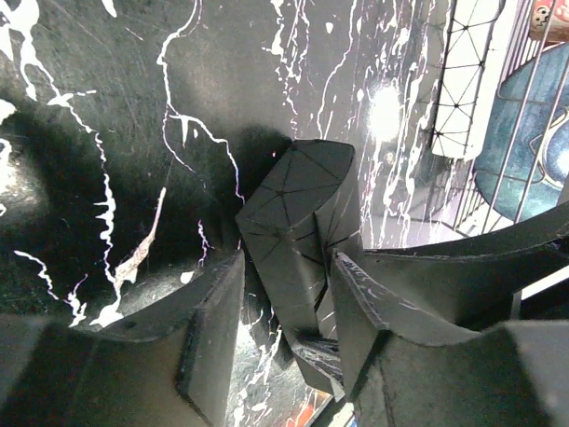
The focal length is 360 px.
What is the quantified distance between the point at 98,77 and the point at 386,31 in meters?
0.166

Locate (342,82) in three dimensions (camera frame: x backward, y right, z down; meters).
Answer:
(-0.186, 0.030, -0.067)

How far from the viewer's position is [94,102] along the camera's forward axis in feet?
0.318

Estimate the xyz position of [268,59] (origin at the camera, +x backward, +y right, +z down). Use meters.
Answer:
(-0.141, -0.006, -0.060)

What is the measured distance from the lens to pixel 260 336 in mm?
199

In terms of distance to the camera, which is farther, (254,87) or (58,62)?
(254,87)

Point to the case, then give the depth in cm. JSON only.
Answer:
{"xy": [299, 212], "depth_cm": 13.6}

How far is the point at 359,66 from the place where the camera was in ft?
0.638

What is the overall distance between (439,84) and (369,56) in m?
0.129

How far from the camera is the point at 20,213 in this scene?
0.301 feet

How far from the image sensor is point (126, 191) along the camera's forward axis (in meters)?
0.112

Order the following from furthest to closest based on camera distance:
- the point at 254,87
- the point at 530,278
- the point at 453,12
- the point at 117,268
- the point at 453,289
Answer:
the point at 453,12
the point at 453,289
the point at 530,278
the point at 254,87
the point at 117,268

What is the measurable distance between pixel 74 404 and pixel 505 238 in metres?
0.177

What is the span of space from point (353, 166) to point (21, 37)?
0.110 meters

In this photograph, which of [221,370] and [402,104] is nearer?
[221,370]

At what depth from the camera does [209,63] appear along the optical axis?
121mm

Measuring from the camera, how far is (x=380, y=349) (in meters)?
0.069

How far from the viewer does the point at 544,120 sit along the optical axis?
364mm
